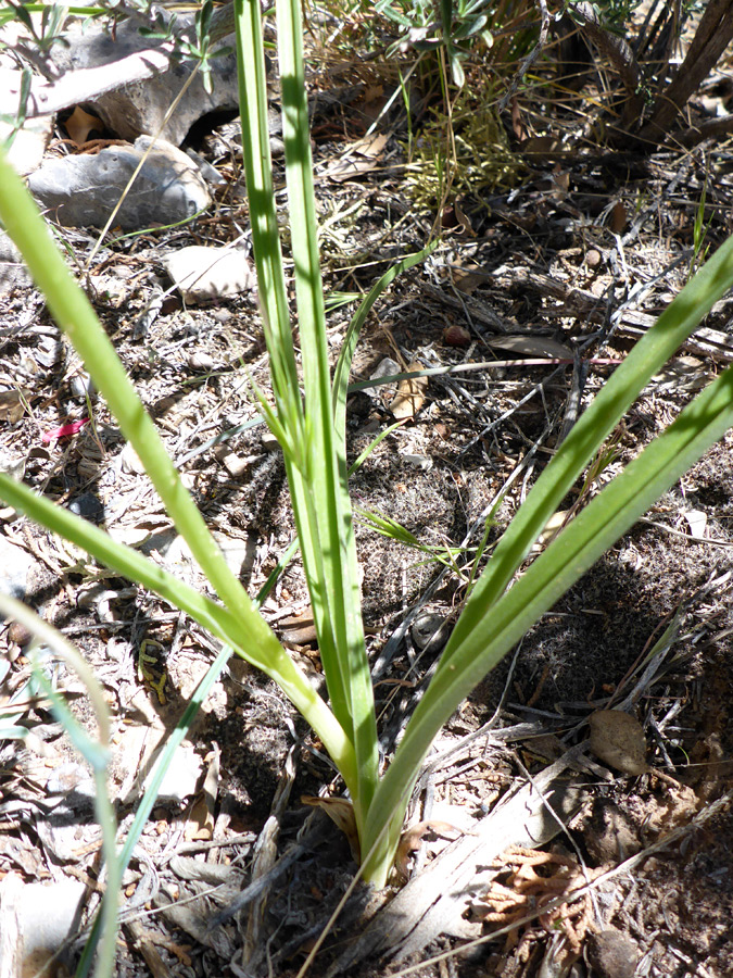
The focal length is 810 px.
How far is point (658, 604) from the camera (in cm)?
45.9
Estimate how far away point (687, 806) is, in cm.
40.6
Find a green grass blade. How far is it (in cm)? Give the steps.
Pixel: (357, 328)
Edges: (336, 433), (435, 239)
Size in the image = sqrt((435 - 336)^2 + (433 - 239)^2) = 218 px
Real size ≈ 10.9 cm
Distance from the camera = focal length * real size / size in the image = 810 * 10.9 / 218 = 40.5 cm
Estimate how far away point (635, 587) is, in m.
0.464
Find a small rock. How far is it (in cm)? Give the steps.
Pixel: (148, 92)
Edges: (54, 47), (235, 112)
Size in the image = sqrt((235 - 54)^2 + (112 - 47)^2) = 192 px
Real size ≈ 15.0 cm
Distance from the camera = focal length * real size / size in the image = 810 * 15.0 / 192 = 63.3 cm
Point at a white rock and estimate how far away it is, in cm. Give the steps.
Pixel: (109, 179)
Edges: (30, 188), (204, 184)
Size in the image = sqrt((204 - 30)^2 + (188 - 184)^2) = 174 px
Real size ≈ 13.1 cm
Distance from the camera = focal length * real size / size in the image = 810 * 13.1 / 174 = 61.0 cm
